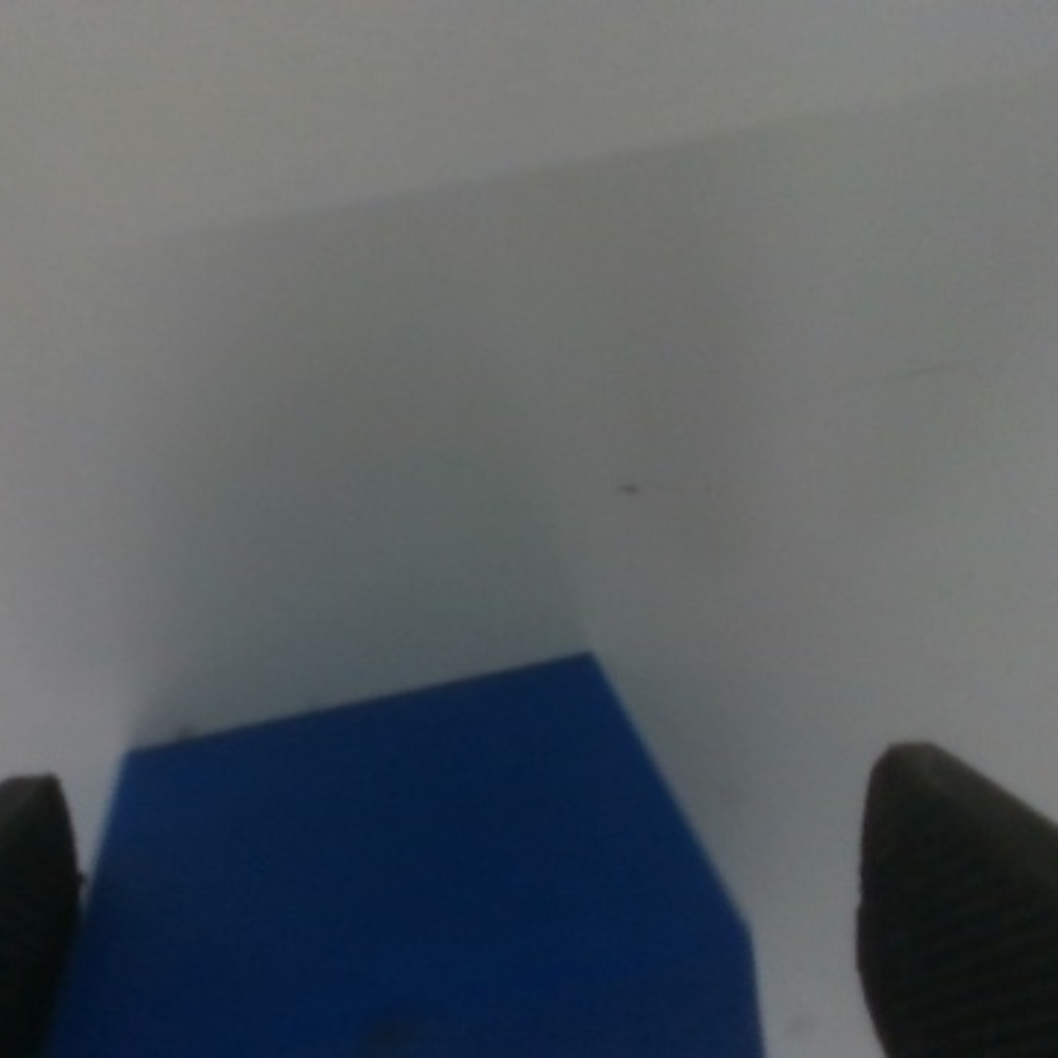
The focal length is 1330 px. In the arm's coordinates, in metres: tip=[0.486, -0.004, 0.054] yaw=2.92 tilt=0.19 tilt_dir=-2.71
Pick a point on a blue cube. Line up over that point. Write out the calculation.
Blue cube: at (392, 865)
Going straight down, the gripper lands at: (482, 874)
Gap right in the picture ≈ -0.007 m
Gap up in the picture ≈ 0.001 m
Picture right, in the arm's axes = (cos(yaw), sin(yaw)) = (cos(2.92), sin(2.92)) = (-0.976, 0.220)
Picture up, in the arm's axes = (-sin(yaw), cos(yaw)) = (-0.220, -0.976)
Move = gap right * picture right + gap up * picture up = -0.007 * (-0.976, 0.220) + 0.001 * (-0.220, -0.976) = (0.007, -0.003) m
Target = tip + move = (0.486, -0.004) + (0.007, -0.003) = (0.493, -0.007) m
Distance to move = sqrt(0.007^2 + (-0.003)^2) = 0.008 m
Lined up before the move (within 0.02 m)? 0.008 < 0.02, so yes
